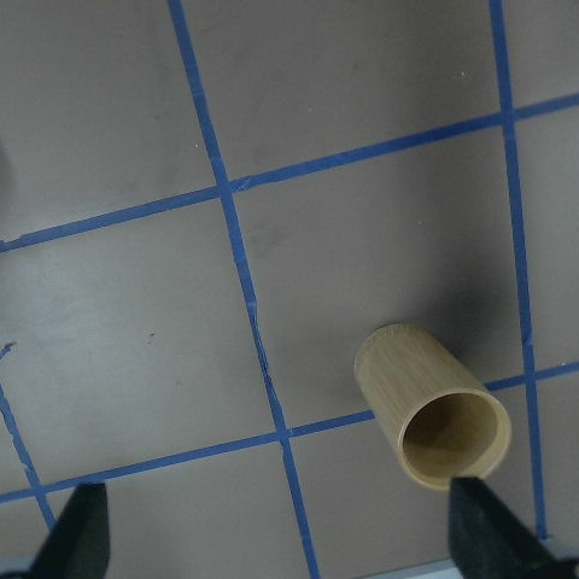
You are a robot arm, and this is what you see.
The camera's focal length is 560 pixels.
Teleop here, how wide is the cylinder at pixel (x=445, y=428) so I can set the jaws?
about 8.7 centimetres
Okay, and how long is the cylinder at pixel (x=445, y=428)?
about 14.9 centimetres
Find the distance between the cylinder at pixel (x=445, y=428) and the camera.
about 46.5 centimetres
